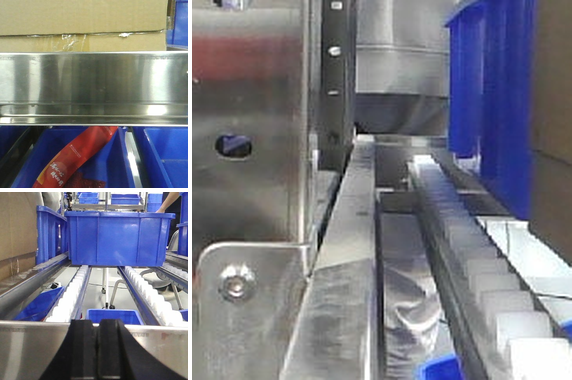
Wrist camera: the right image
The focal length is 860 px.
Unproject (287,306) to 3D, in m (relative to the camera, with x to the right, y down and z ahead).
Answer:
(-0.033, 0.041, 0.299)

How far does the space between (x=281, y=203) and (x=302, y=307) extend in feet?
0.228

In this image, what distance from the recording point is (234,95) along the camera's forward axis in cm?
27.7

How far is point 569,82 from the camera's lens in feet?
1.508

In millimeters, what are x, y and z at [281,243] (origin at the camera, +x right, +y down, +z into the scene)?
(-34, 18, 293)

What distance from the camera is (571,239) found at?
1.448ft

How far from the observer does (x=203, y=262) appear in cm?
29.2

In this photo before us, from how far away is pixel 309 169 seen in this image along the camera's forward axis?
0.291 metres

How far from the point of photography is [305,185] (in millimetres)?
292

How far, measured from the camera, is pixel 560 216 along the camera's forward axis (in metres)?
0.464

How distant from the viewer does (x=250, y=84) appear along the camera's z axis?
0.908 feet

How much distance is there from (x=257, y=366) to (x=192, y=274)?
0.042 meters

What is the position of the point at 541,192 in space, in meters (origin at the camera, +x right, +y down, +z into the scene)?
(0.093, 0.002, 0.509)

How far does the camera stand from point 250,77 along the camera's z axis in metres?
0.276
